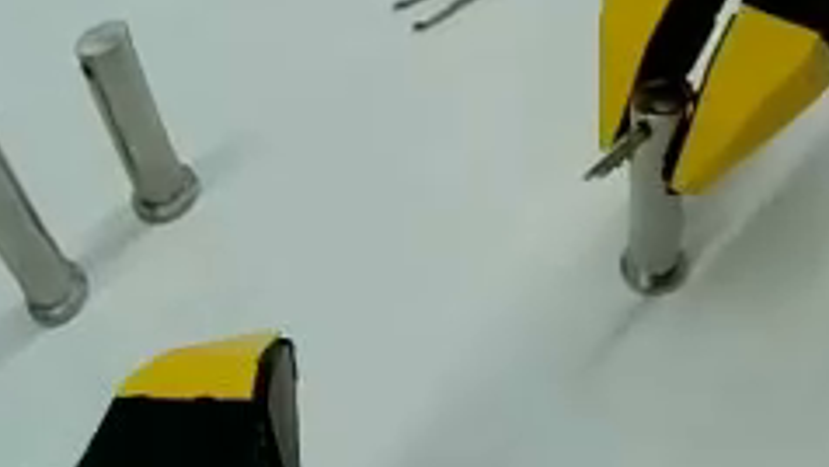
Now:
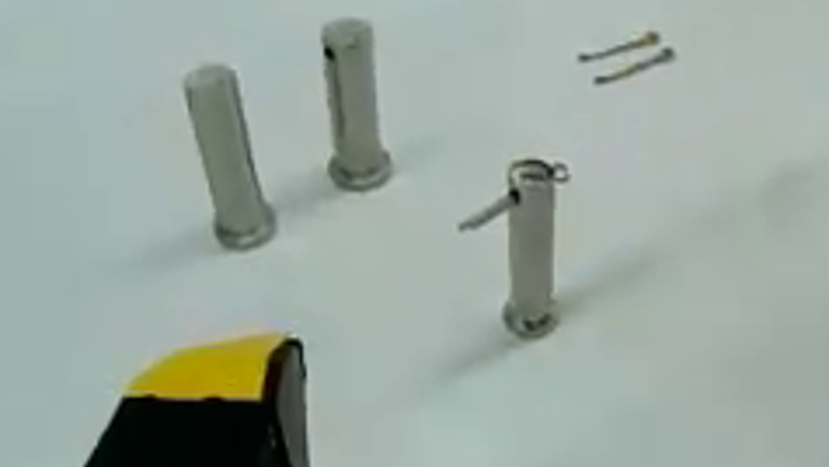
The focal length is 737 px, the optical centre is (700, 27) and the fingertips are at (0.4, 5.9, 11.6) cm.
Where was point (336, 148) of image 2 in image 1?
[131, 178]
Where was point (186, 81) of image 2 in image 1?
out of view
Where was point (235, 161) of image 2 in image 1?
[19, 226]
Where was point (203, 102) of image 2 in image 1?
out of view
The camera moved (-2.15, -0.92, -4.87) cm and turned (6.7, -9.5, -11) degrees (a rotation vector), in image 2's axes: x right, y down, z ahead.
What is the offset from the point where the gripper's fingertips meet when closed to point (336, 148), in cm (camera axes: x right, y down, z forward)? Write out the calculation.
Match in image 1: (131, 178)
Lens distortion: too large to triangulate
Depth by eye ≈ 25.8 cm
Right of the camera ≈ -14.1 cm
Down from the camera ≈ 4.7 cm
Offset = (right, down, depth) - fingertips = (-14.1, 4.7, 25.8) - (0.4, 5.9, 11.6) = (-14.5, -1.2, 14.2) cm
Between the fingers? no
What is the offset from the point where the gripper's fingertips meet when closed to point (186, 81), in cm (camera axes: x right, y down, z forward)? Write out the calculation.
Match in image 1: out of view, so can't triangulate
Depth by eye ≈ 19.5 cm
Right of the camera ≈ -16.6 cm
Down from the camera ≈ 1.8 cm
Offset = (right, down, depth) - fingertips = (-16.6, 1.8, 19.5) - (0.4, 5.9, 11.6) = (-17.0, -4.1, 7.9) cm
Between the fingers? no
